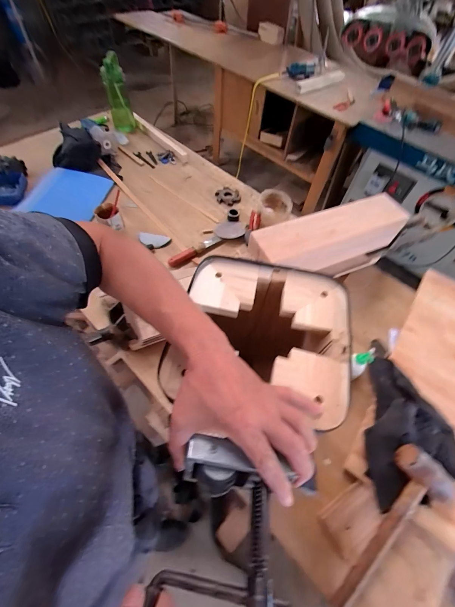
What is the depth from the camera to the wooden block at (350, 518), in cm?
55.9
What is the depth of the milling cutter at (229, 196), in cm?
105.2
